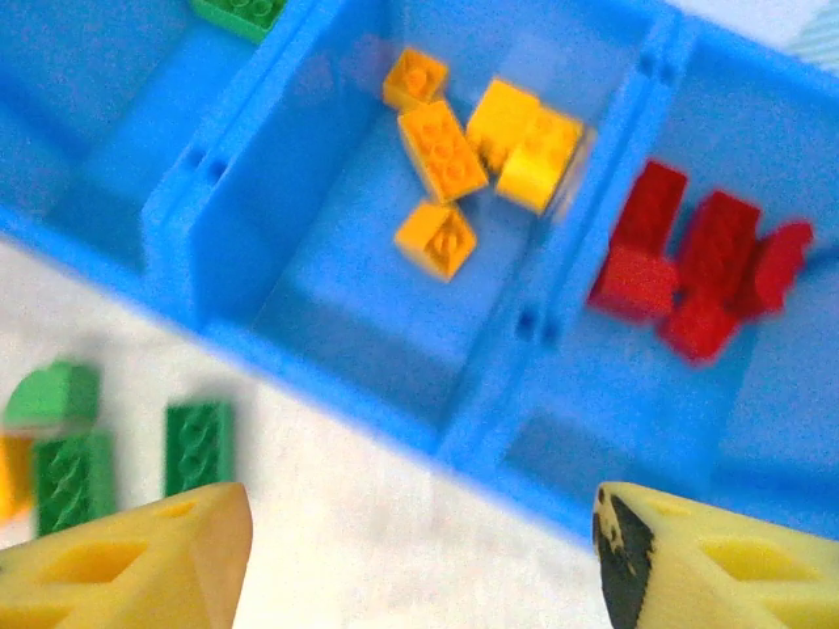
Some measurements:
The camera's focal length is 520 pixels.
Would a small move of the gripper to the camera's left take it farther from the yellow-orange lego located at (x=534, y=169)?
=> Yes
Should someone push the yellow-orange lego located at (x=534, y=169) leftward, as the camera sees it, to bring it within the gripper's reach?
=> Yes
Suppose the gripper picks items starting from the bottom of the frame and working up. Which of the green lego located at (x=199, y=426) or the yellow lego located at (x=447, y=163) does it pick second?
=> The yellow lego
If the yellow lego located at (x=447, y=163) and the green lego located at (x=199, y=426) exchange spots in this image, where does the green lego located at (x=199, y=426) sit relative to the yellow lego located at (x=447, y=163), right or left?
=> Right
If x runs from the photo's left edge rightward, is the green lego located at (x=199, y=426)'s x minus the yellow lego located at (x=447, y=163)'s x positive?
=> No
